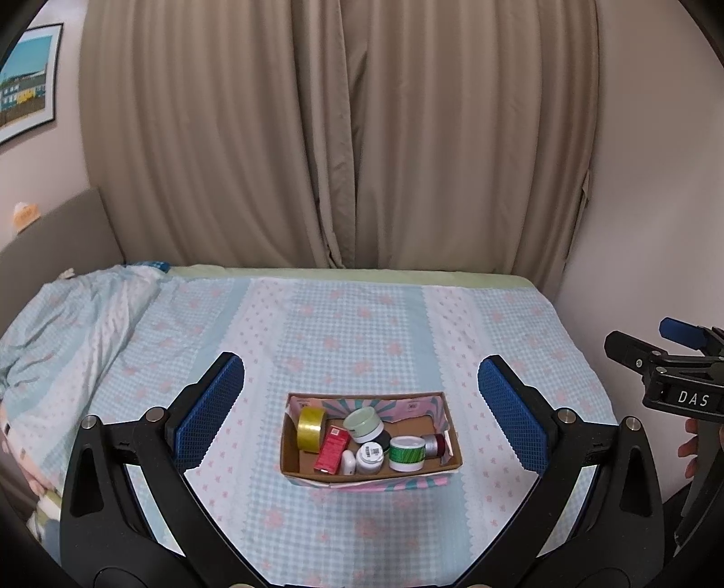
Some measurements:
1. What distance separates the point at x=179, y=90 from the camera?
627mm, roughly.
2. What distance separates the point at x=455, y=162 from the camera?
802mm, roughly.
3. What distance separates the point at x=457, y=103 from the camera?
694mm, roughly.
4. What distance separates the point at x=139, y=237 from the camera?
923mm, roughly.
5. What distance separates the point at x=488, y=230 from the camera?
944mm, roughly.
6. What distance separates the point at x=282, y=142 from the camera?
782mm, roughly.
